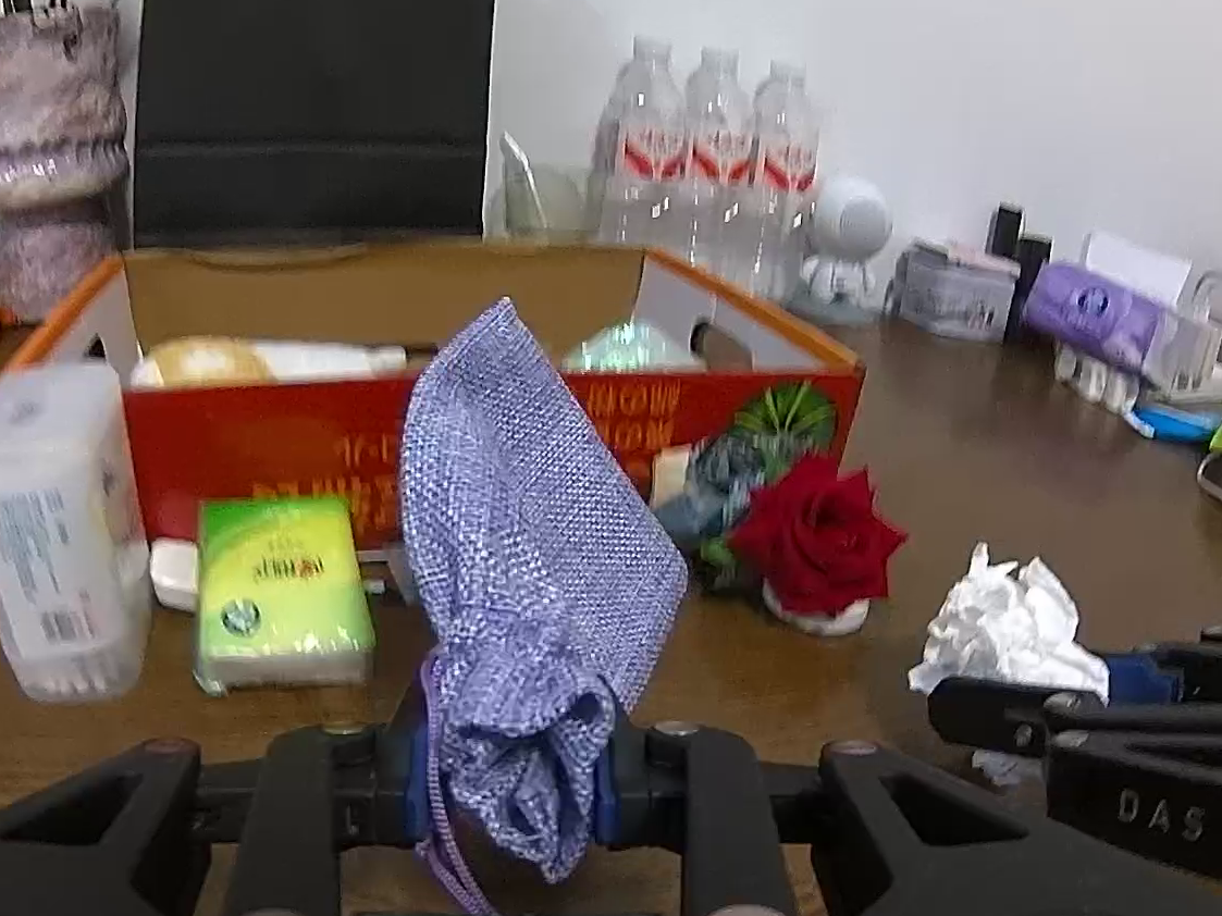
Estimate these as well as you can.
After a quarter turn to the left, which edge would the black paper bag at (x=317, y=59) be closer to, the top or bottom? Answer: bottom
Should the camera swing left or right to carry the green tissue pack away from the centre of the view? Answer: right
